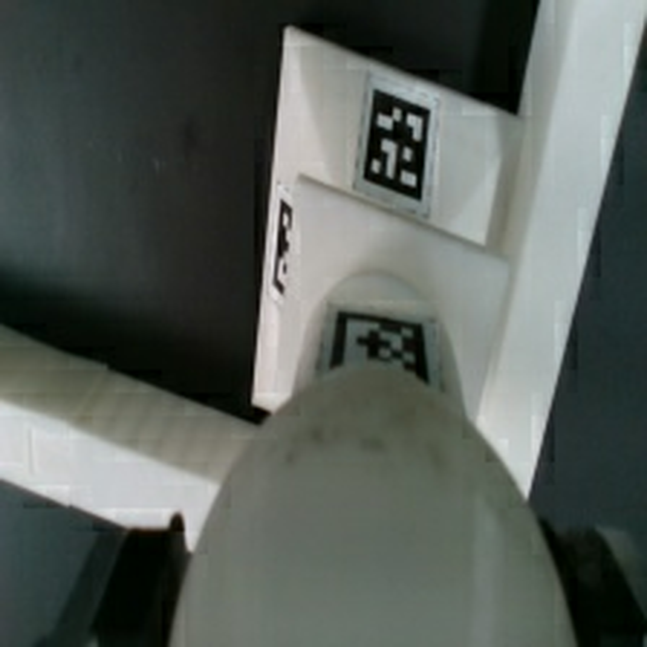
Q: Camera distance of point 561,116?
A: That's 0.139 meters.
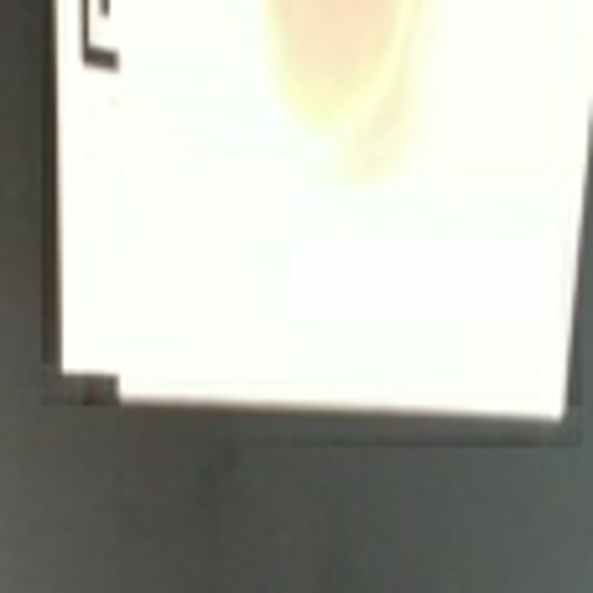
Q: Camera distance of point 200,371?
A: That's 0.173 meters.
